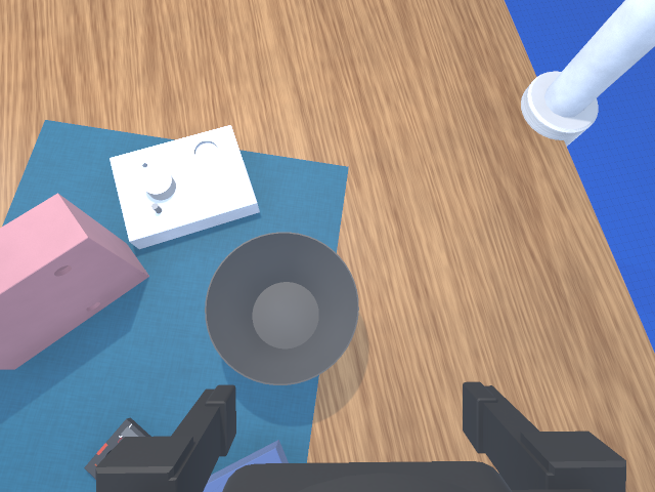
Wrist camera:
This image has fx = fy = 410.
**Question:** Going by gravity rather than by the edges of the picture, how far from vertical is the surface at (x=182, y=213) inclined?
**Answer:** 90°.

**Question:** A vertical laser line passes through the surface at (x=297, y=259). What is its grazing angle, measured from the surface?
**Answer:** 27°.

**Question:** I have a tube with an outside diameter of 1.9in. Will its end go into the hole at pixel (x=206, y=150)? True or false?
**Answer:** False.

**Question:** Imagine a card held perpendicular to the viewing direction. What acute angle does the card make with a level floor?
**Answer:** 17°.

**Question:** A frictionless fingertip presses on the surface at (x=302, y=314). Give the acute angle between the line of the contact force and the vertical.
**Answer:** 0°.

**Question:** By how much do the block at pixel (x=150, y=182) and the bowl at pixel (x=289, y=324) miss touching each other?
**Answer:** 2.5in.

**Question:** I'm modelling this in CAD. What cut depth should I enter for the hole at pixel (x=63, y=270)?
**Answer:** 0.2in.

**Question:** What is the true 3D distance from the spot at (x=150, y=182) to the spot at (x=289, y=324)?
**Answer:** 8.0in.

